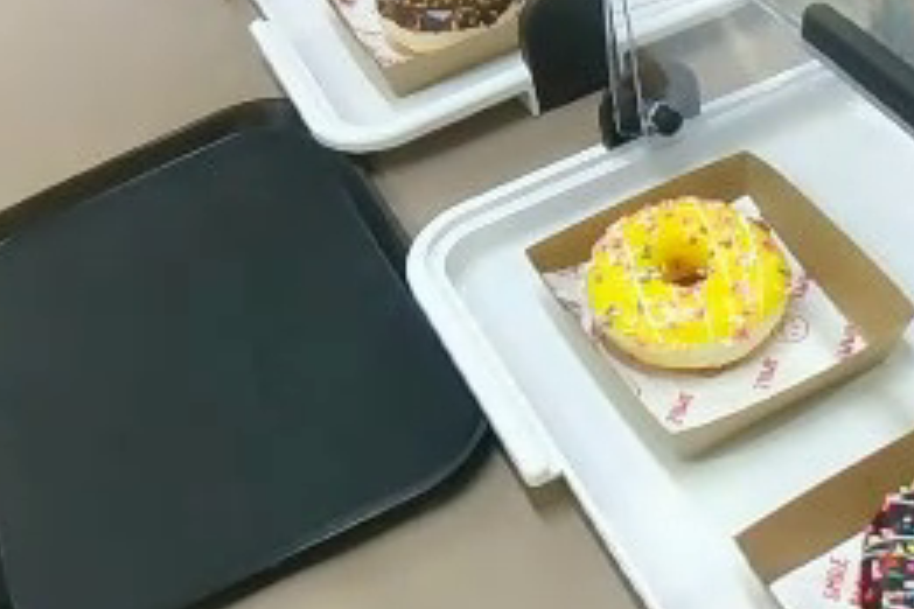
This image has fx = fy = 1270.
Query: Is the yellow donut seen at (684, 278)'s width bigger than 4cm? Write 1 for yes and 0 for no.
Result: 1
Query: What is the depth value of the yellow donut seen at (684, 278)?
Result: Maybe 58.3cm.
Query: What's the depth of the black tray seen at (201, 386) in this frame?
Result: 62.7cm, roughly.
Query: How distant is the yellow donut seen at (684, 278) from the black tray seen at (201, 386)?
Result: I get 24.8cm.
